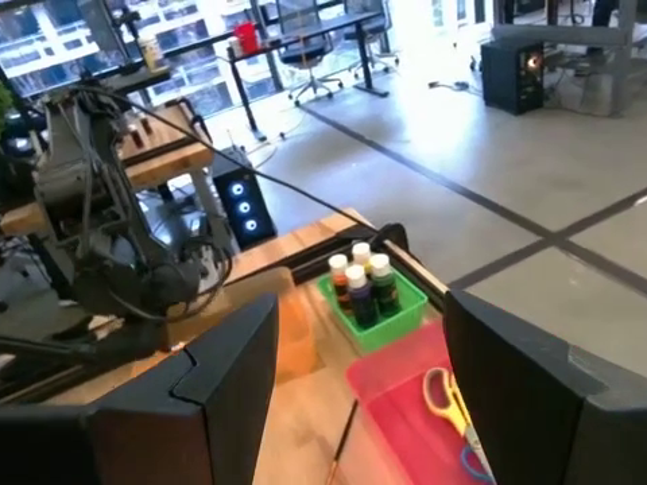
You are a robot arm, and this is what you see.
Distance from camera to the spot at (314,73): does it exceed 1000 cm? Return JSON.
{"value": false}

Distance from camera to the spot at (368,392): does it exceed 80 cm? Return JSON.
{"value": false}

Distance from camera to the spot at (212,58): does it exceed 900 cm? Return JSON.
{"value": false}

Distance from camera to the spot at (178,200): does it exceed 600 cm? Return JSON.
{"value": false}

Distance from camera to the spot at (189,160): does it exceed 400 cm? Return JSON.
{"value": false}

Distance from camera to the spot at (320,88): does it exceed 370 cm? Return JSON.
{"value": true}

